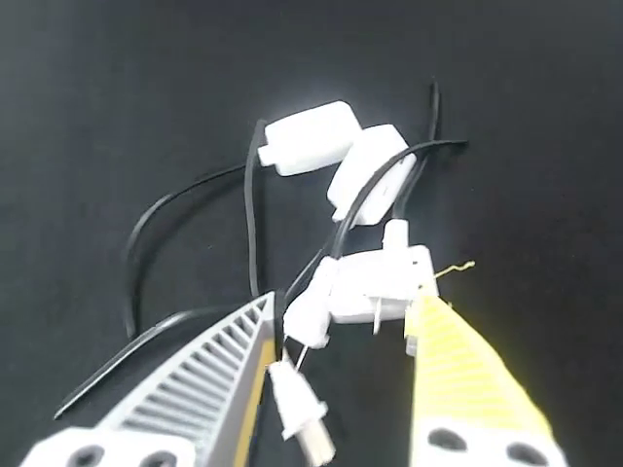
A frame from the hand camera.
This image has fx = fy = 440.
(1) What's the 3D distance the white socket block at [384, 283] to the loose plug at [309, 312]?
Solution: 3.6 centimetres
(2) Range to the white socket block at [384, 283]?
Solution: 19.7 centimetres
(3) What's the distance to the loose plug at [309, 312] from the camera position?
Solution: 19.9 centimetres
